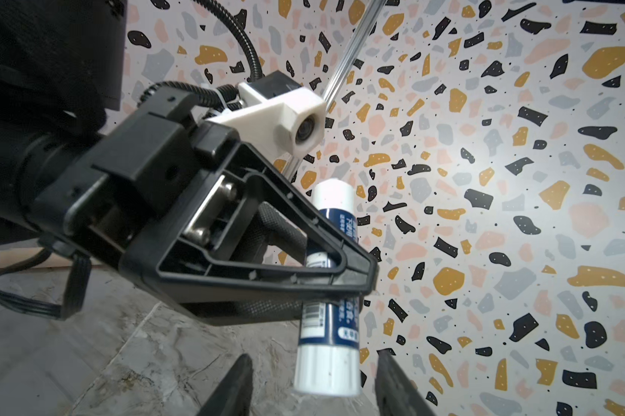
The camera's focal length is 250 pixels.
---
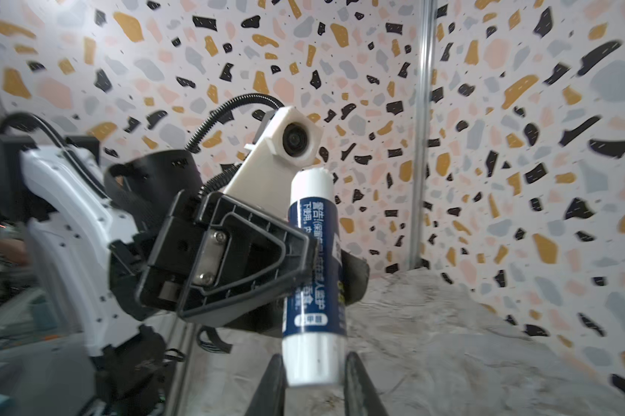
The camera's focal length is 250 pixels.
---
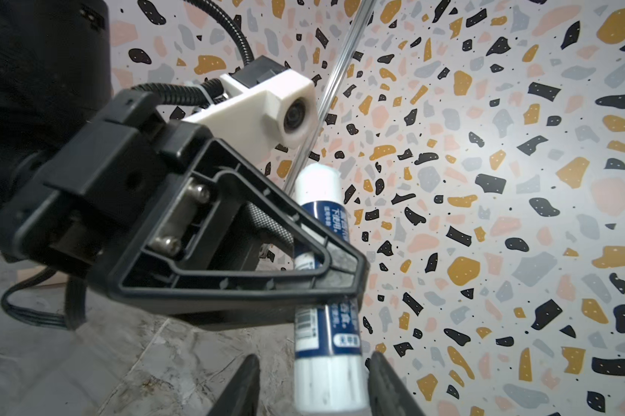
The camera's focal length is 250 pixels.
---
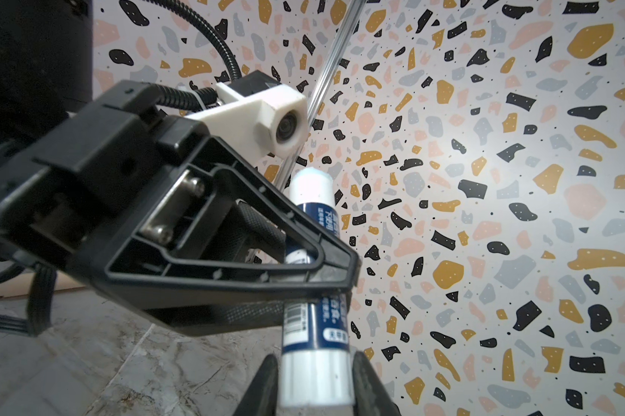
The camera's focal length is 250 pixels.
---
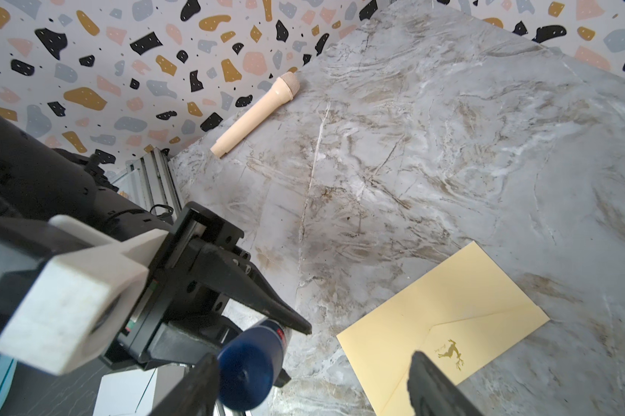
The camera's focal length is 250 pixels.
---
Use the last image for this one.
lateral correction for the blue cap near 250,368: Left.
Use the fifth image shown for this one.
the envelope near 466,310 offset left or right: 7 inches to the right.
